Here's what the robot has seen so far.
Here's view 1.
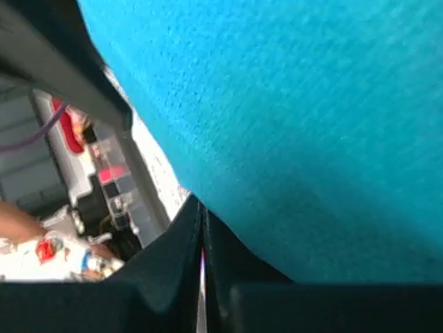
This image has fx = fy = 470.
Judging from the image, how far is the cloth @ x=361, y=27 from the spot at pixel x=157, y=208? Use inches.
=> 12
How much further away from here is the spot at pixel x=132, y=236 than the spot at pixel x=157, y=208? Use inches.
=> 28
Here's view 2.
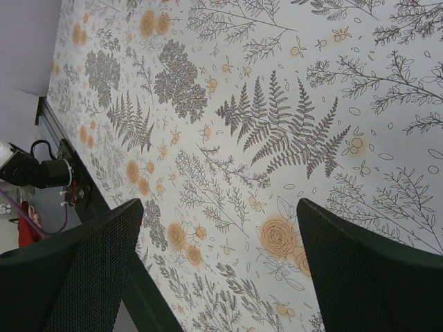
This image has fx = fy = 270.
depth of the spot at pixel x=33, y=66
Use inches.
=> 28
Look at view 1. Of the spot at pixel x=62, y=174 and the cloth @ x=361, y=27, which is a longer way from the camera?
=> spot at pixel x=62, y=174
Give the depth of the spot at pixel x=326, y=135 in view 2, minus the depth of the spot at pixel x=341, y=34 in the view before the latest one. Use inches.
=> 7
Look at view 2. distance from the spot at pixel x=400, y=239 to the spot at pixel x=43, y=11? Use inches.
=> 33
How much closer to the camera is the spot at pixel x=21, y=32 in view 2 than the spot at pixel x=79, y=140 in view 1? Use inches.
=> 9
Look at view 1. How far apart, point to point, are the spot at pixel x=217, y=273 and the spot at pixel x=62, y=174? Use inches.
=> 97
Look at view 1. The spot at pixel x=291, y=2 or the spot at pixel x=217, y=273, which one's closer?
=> spot at pixel x=291, y=2
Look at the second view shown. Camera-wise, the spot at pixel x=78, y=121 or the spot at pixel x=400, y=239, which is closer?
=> spot at pixel x=400, y=239
